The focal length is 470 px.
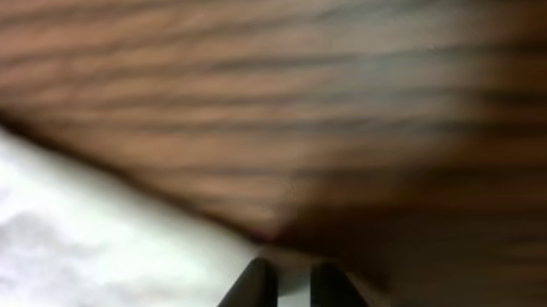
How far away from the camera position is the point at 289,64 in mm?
87

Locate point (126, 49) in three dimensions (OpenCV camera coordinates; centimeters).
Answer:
(-3.1, -2.2, 9.8)

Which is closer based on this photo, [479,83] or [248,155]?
[479,83]

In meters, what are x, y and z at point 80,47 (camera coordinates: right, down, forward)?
(-0.042, -0.023, 0.102)

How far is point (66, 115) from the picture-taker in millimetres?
111

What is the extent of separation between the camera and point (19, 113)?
0.12 metres

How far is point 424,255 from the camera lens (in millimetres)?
91

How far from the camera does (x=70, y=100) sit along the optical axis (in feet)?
0.36

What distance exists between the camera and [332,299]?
0.08 metres

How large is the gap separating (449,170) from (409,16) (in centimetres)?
2.8

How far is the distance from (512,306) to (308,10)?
67 mm

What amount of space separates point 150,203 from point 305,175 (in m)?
0.04

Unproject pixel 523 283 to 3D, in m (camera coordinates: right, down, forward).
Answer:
(0.046, 0.024, 0.086)

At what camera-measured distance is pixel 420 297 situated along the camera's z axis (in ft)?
0.31

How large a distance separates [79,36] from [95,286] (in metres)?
0.07

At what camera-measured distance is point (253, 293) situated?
0.08 m

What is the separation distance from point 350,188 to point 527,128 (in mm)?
33

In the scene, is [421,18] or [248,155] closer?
[421,18]

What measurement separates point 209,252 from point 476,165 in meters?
0.06

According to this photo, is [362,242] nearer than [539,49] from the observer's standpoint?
No

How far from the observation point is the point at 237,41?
0.09 m
